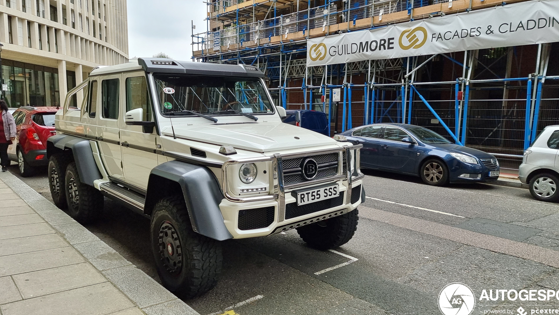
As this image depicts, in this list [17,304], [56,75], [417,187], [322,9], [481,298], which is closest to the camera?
[17,304]

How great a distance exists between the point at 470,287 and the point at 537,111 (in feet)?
30.3

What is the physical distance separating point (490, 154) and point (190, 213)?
8.56 meters

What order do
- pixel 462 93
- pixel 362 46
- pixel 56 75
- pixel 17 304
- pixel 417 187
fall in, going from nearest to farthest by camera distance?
pixel 17 304
pixel 417 187
pixel 462 93
pixel 362 46
pixel 56 75

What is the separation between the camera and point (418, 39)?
44.9 feet

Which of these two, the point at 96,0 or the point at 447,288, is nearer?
the point at 447,288

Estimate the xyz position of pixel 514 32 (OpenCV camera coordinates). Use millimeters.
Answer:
(6796, -3594, 11451)

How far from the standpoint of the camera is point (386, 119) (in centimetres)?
1752

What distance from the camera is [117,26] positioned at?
63.3m

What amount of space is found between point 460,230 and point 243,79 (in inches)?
151

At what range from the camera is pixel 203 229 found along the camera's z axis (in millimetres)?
3260

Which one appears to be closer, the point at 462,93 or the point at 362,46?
the point at 462,93

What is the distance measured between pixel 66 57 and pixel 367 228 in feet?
154

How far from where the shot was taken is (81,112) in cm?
599

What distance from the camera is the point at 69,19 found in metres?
44.7

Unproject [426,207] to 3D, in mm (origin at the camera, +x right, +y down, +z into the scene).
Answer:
(2716, 925, 7339)

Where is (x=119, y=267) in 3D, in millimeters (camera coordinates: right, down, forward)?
(-1521, 1043, 3823)

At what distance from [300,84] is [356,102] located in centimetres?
712

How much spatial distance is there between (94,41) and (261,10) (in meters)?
34.2

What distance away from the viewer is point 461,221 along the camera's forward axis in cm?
641

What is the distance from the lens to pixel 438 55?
17.6 m

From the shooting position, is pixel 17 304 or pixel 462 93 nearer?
pixel 17 304

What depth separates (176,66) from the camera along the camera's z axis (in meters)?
4.46
